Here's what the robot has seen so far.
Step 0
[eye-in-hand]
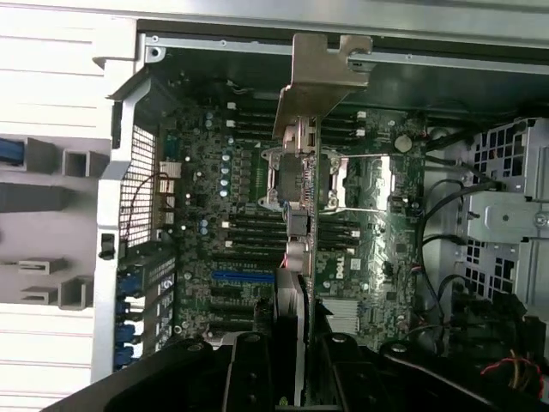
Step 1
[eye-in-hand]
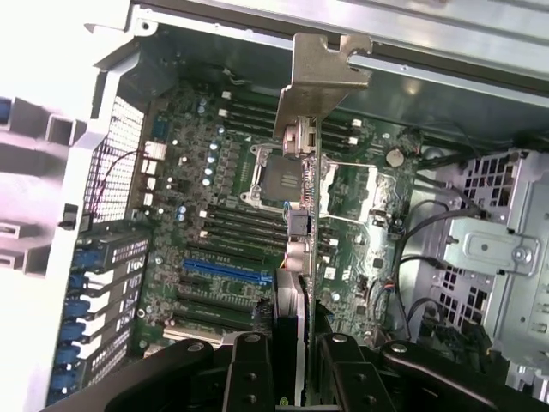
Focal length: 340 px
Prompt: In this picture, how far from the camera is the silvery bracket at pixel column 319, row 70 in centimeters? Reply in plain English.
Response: Depth: 10.2 cm.

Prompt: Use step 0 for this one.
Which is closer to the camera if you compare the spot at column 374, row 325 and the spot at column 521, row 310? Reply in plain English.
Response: Going with the spot at column 521, row 310.

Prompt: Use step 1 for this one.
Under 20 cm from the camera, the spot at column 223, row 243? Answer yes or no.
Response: No

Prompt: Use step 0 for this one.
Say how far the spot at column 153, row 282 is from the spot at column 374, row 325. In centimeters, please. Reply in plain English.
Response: About 25.7 cm apart.

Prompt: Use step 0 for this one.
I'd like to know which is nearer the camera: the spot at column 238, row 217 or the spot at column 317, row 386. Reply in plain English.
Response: Going with the spot at column 317, row 386.

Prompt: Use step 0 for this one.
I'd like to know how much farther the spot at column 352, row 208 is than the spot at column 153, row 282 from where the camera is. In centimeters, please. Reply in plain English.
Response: Roughly 5.8 cm.

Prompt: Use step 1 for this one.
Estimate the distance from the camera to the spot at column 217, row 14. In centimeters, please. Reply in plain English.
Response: 23.7 cm or so.

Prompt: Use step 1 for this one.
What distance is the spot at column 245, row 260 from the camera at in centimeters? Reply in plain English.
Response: Looks like 38.3 cm.

